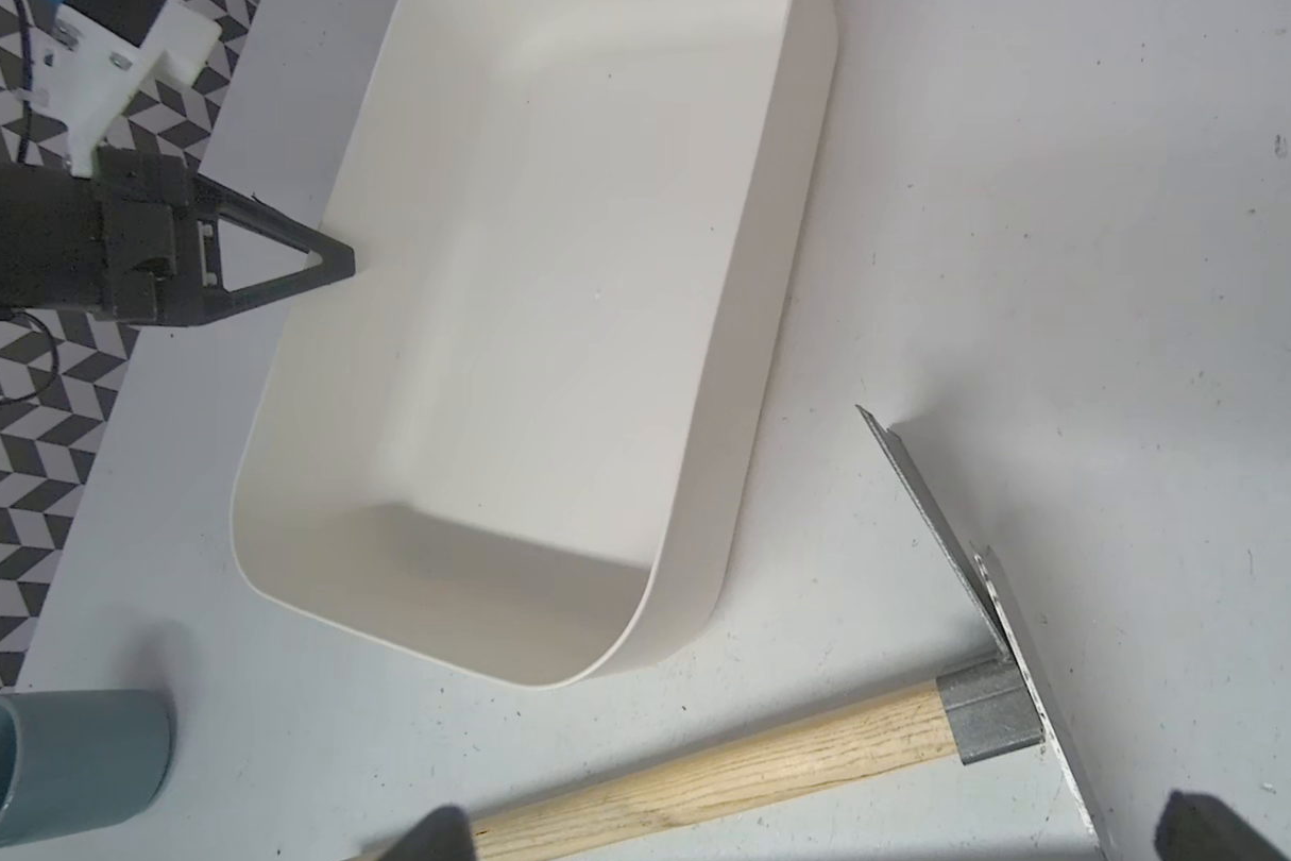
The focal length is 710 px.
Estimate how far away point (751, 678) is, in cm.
31.3
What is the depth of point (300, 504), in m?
0.390
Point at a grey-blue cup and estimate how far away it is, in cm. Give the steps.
Location: (60, 765)
Opposite edges: (44, 691), (68, 835)
Apparent size = √((68 − 44)² + (835 − 691)²) = 146 px
Actual size ≈ 7.7 cm
Depth = focal length × actual size / apparent size = 710 × 7.7 / 146 = 37.4 cm
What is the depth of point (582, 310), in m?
0.392
